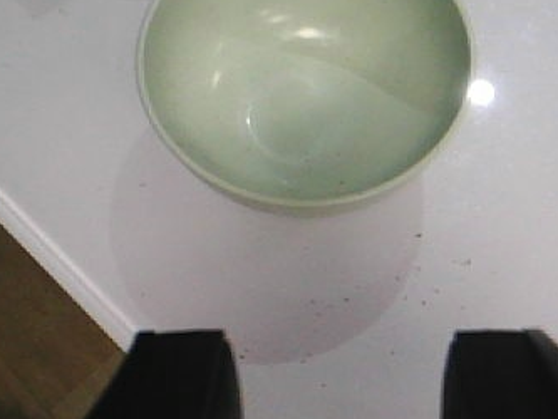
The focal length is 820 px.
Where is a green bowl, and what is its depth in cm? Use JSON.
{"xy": [305, 49], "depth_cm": 37.8}
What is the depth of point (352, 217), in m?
0.36
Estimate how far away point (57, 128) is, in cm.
37.7
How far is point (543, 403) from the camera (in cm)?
9.5
